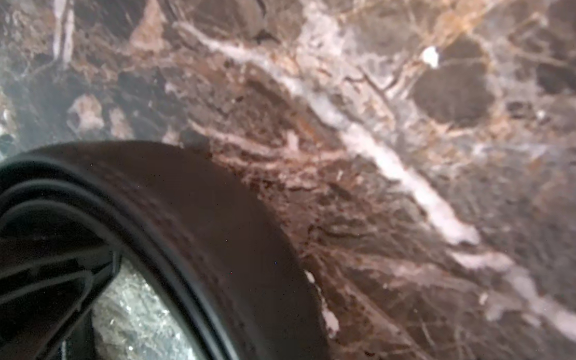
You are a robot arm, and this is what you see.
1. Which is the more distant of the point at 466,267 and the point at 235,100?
The point at 235,100
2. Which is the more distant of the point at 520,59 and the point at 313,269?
The point at 313,269
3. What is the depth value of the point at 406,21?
8.3 centimeters
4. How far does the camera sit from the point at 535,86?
7.4 centimeters
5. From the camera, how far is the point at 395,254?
8.6 centimeters
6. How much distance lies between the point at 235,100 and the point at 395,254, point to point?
5.8 centimeters
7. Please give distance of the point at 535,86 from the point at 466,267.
3.9 centimeters
